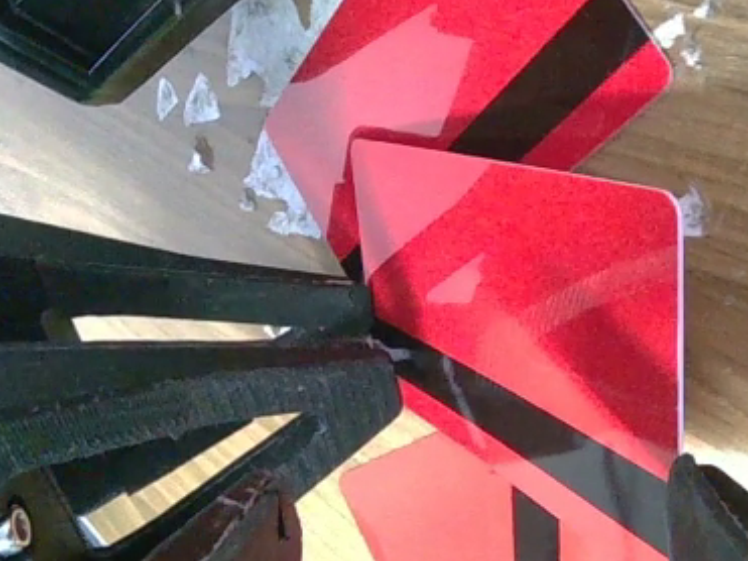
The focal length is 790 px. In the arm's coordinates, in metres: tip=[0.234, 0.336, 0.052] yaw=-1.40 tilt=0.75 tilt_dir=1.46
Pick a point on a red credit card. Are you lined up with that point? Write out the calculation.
Red credit card: pixel (482, 37)
Where the gripper would land, going straight down: (652, 398)
Error right in the image ≈ -0.034 m
Error up in the image ≈ 0.056 m
Image right, in the arm's axes = (cos(yaw), sin(yaw)) = (cos(-1.40), sin(-1.40)) = (0.170, -0.985)
Image up, in the arm's axes = (-sin(yaw), cos(yaw)) = (0.985, 0.170)
Move = error right · image right + error up · image up = -0.034 · (0.170, -0.985) + 0.056 · (0.985, 0.170) = (0.049, 0.043) m
New position = tip + move = (0.234, 0.336) + (0.049, 0.043) = (0.283, 0.379) m
Length of the move = √(0.049² + 0.043²) = 0.065 m
Lined up (within 0.02 m)? 0.065 ≥ 0.02, so no
